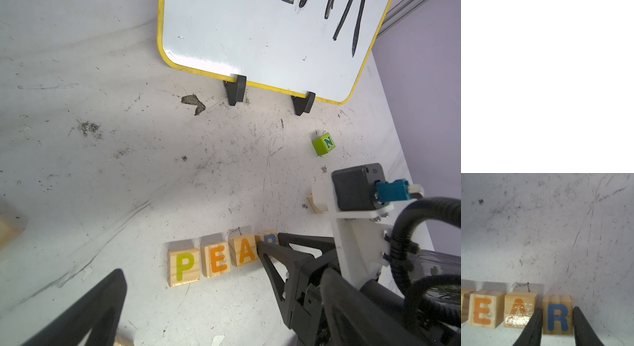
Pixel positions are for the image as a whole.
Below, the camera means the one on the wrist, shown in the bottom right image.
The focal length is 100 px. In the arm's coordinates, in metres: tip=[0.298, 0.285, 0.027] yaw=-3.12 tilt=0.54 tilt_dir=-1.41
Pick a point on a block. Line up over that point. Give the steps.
Block: at (519, 310)
Where the gripper would land: (557, 313)
Offset right in the image ~ -0.037 m
Offset up in the image ~ 0.003 m
Image right, in the arm's axes = (cos(yaw), sin(yaw)) = (cos(-3.12), sin(-3.12)) = (-1.000, -0.022)
Image up, in the arm's axes = (-sin(yaw), cos(yaw)) = (0.022, -1.000)
Move = offset right * image right + offset up * image up = -0.037 * (-1.000, -0.022) + 0.003 * (0.022, -1.000) = (0.037, -0.002) m
Goal = tip + move = (0.298, 0.285) + (0.037, -0.002) = (0.335, 0.283) m
Distance to move = sqrt(0.037**2 + (-0.002)**2) = 0.037 m
Lined up before moving (within 0.02 m)? 0.037 >= 0.02, so no
